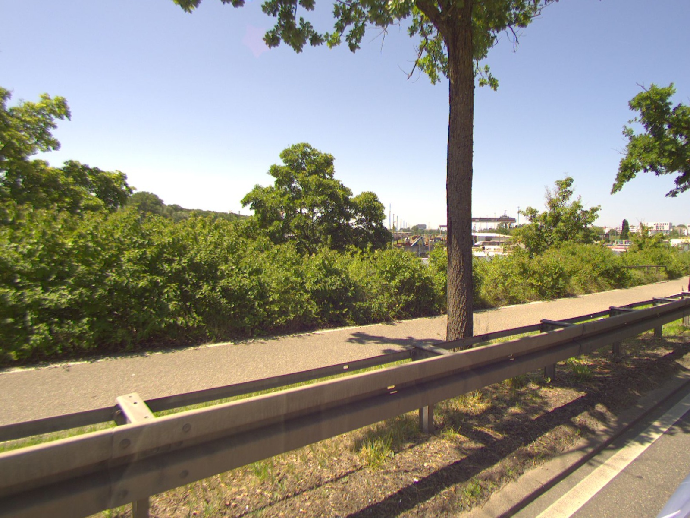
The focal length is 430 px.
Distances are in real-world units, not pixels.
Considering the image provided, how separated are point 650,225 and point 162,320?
4304cm

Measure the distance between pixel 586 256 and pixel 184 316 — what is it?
49.1 ft

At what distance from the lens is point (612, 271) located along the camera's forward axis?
1657 cm

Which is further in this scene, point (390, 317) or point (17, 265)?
point (390, 317)

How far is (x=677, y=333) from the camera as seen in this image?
705 cm

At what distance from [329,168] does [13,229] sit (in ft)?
36.6

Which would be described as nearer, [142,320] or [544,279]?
[142,320]

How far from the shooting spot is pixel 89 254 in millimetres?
5292

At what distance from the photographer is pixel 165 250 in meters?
6.03

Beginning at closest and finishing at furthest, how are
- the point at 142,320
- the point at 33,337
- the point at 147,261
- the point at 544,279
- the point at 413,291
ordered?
the point at 33,337, the point at 142,320, the point at 147,261, the point at 413,291, the point at 544,279

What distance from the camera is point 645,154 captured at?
1203cm

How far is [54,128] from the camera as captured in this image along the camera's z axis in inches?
314

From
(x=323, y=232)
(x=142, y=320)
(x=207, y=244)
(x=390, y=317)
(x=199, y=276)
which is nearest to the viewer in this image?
(x=142, y=320)

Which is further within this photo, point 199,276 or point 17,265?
point 199,276

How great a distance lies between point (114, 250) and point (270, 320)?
2229 mm

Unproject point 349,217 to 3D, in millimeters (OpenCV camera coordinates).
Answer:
(189, -1440, 15621)

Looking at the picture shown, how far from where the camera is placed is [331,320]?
726 centimetres

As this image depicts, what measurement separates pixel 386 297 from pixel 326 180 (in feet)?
20.4

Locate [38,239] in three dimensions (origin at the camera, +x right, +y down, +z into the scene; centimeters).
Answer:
(-360, -22, 521)

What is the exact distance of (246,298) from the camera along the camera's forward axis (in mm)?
6221

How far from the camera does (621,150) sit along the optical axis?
1417 cm

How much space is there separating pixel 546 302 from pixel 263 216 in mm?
8595

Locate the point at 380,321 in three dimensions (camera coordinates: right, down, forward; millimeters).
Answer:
(629, 1061, 7570)
